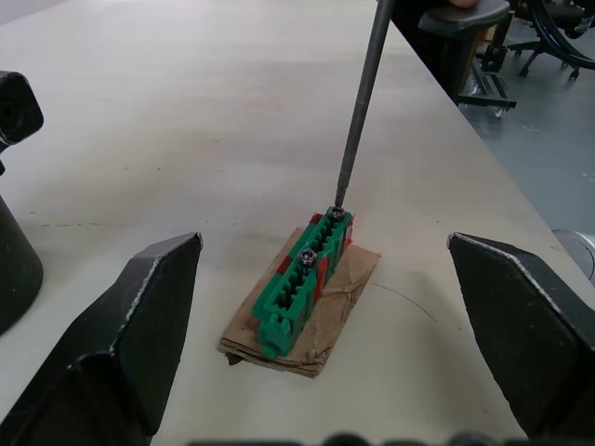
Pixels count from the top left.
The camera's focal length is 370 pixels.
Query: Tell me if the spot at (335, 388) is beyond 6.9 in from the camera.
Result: No
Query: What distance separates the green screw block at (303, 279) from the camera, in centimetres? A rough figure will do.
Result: Approximately 10 cm
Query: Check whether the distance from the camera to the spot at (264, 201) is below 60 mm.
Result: No
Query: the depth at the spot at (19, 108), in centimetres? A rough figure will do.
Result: Approximately 8 cm
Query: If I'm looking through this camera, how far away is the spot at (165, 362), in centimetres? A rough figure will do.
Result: Approximately 7 cm
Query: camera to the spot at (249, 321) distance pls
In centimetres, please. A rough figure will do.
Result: Approximately 10 cm
